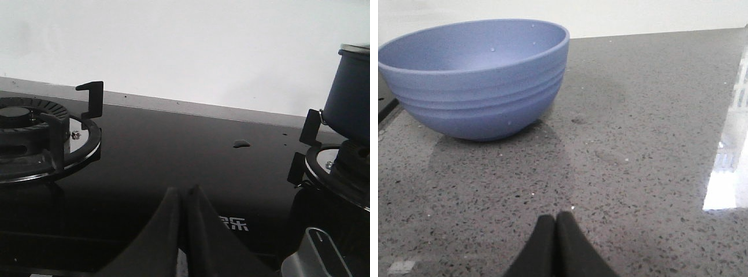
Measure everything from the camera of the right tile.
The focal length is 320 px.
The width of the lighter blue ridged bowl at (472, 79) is 12.3cm.
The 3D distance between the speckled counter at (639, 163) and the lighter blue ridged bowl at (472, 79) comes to 12.6cm.
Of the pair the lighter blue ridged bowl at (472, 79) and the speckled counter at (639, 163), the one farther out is the speckled counter.
